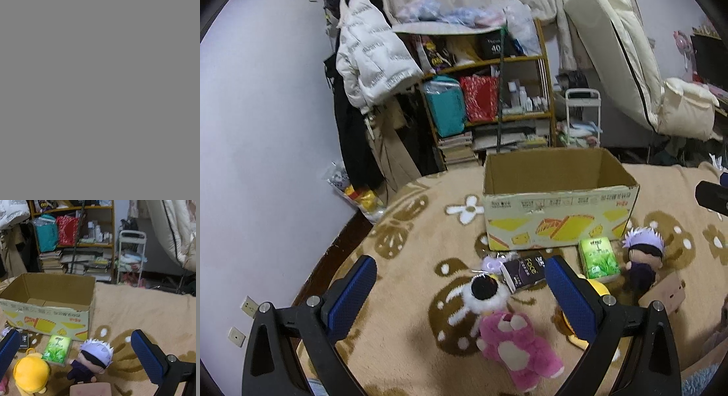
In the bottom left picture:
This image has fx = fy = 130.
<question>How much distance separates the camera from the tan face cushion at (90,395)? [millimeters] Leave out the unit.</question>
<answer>186</answer>
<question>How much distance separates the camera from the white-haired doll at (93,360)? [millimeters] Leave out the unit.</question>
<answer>247</answer>
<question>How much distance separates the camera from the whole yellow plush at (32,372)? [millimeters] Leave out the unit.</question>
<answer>213</answer>
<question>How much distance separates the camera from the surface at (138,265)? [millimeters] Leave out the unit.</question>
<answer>928</answer>
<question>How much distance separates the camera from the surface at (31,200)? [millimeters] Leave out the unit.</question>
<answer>750</answer>
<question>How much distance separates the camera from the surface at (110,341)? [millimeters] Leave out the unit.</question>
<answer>333</answer>
